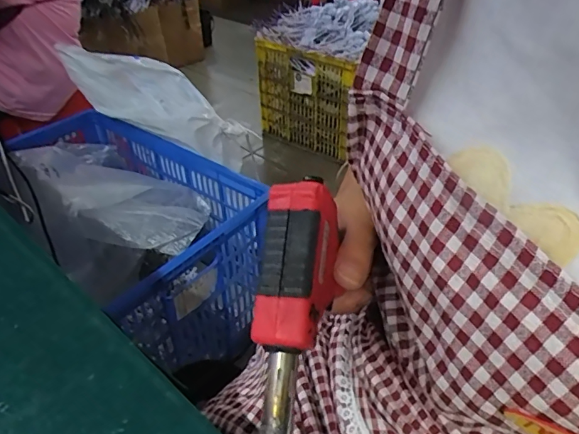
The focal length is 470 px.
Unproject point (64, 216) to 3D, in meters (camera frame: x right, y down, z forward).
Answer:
(-0.416, -0.002, 0.868)

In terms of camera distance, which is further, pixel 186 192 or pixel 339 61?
pixel 339 61

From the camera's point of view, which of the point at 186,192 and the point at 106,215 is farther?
the point at 186,192

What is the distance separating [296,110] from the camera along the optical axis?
1774mm

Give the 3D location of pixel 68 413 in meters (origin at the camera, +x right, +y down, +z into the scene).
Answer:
(-0.132, 0.118, 0.280)

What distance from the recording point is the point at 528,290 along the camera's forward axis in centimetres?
17.0

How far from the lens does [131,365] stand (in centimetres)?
30.5

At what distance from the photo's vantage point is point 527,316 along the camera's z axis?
17.2cm

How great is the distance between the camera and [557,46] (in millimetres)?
166

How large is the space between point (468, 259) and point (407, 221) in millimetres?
34

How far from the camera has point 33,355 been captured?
0.312 meters

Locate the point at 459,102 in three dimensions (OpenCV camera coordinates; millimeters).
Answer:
(76, -51, 210)

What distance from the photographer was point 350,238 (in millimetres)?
275

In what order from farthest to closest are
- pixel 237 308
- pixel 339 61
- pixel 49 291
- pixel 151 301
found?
pixel 339 61 > pixel 237 308 > pixel 151 301 > pixel 49 291

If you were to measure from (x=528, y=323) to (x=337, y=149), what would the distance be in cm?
158.3

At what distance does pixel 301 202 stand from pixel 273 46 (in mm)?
1594

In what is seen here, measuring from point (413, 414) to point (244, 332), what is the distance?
0.821 m

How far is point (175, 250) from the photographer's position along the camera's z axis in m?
0.950

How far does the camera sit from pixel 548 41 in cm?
17.1

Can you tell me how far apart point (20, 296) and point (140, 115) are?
32.61 inches

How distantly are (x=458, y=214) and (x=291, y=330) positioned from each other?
0.089 meters

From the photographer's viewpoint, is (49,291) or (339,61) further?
(339,61)

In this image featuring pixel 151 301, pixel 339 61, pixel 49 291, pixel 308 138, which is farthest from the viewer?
pixel 308 138
